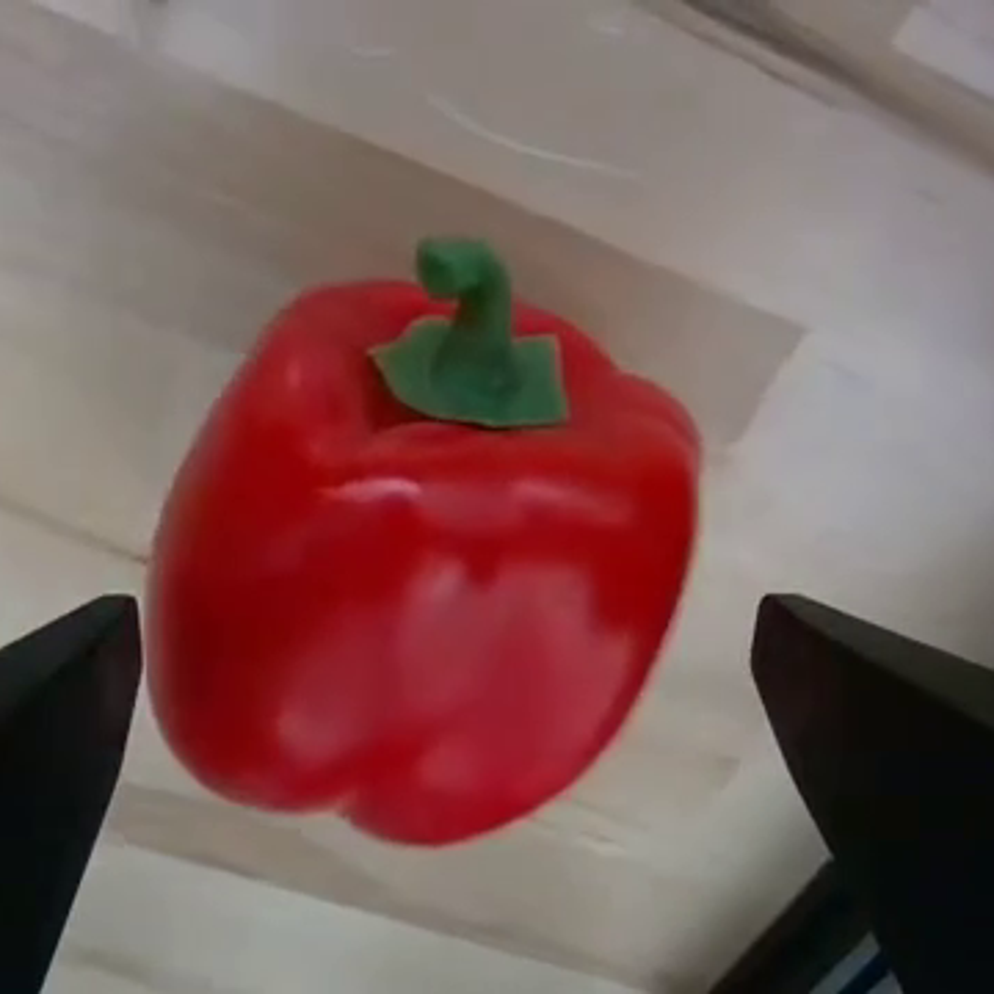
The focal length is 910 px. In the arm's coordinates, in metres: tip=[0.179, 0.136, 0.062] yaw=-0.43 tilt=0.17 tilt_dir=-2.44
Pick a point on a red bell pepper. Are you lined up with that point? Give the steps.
Red bell pepper: pixel (432, 556)
Spot straight below the gripper: (474, 643)
Offset right in the image ≈ -0.006 m
Offset up in the image ≈ 0.013 m
Image right, in the arm's axes = (cos(yaw), sin(yaw)) = (cos(-0.43), sin(-0.43)) = (0.909, -0.417)
Image up, in the arm's axes = (-sin(yaw), cos(yaw)) = (0.417, 0.909)
Move = offset right × image right + offset up × image up = -0.006 × (0.909, -0.417) + 0.013 × (0.417, 0.909) = (0.000, 0.014) m
Goal = tip + move = (0.179, 0.136) + (0.000, 0.014) = (0.179, 0.150) m
Length of the move = √(0.000² + 0.014²) = 0.014 m
Lined up (within 0.02 m)? 0.014 < 0.02, so yes
